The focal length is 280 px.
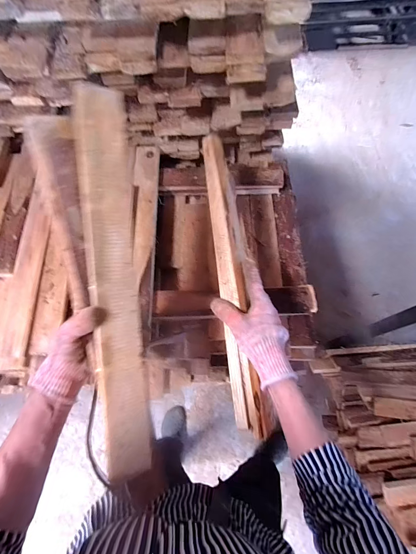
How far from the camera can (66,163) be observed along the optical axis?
336mm

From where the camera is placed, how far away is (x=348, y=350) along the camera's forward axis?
0.991m

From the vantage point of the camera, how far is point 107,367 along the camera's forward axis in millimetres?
340

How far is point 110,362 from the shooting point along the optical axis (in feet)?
1.122

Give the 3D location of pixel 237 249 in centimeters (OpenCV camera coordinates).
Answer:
(4.8, -4.6, 45.3)

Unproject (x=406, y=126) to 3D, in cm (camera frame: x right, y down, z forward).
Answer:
(139.4, -105.9, 193.3)

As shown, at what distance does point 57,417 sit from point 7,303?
0.275 meters

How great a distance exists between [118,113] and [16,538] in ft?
1.645

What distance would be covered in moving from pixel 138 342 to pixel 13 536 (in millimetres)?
233

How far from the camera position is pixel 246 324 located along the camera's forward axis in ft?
1.272

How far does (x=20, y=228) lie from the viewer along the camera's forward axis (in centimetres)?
56.7

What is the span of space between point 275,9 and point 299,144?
5.180ft

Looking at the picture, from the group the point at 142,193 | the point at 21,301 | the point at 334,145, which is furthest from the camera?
the point at 334,145

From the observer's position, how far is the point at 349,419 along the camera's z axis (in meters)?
0.860

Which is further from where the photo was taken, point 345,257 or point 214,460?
point 345,257

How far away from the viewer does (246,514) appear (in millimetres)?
470

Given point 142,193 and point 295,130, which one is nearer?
point 142,193

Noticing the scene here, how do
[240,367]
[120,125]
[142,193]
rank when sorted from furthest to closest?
[142,193]
[240,367]
[120,125]

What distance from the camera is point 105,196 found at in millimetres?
341

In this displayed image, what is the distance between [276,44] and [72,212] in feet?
1.439

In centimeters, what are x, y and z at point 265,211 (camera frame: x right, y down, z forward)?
(14.0, -15.8, 66.5)

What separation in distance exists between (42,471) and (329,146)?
2099 mm

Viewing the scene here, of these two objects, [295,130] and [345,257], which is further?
[295,130]
